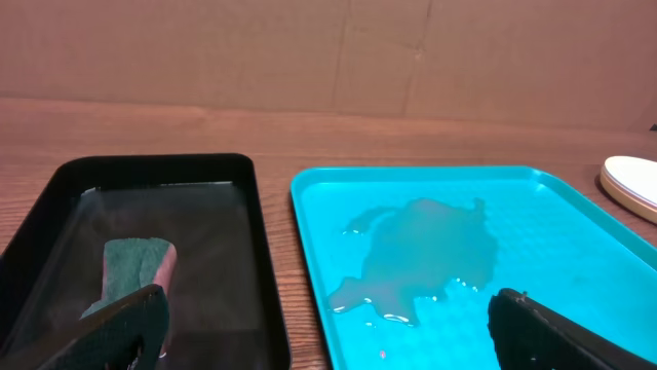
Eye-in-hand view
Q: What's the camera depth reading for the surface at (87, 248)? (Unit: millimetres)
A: 296mm
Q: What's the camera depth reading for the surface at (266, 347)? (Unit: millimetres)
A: 247mm
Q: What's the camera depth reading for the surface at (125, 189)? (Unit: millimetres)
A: 365mm
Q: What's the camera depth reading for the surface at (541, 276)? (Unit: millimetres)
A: 347mm
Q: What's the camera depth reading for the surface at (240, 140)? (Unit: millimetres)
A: 504mm
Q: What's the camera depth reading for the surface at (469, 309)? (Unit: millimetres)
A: 300mm
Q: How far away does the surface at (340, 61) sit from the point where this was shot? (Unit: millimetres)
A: 587mm
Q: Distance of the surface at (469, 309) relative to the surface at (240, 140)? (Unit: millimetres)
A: 377mm
